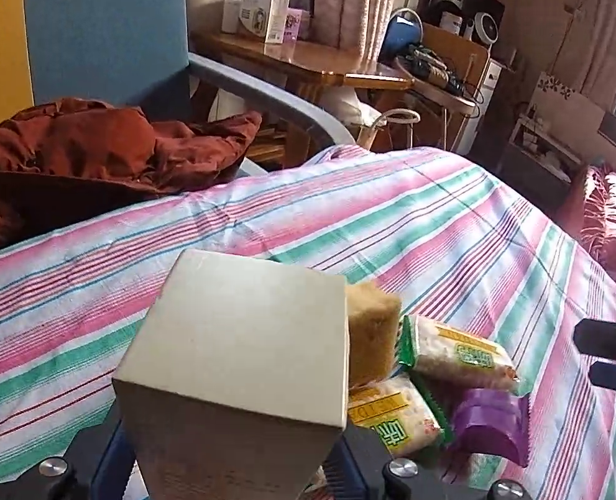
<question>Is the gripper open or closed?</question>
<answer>The gripper seems to be partly open, with its jaws on either side of a box.</answer>
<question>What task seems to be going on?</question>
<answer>A pale box seems to be getting picked up or placed near some wrapped snacks on a cloth-covered surface.</answer>
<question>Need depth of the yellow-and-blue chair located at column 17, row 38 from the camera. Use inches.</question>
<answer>19.1</answer>
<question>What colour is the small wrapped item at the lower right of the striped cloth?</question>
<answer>Purple</answer>
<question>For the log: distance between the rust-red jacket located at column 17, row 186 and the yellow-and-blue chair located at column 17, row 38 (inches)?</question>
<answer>18.4</answer>
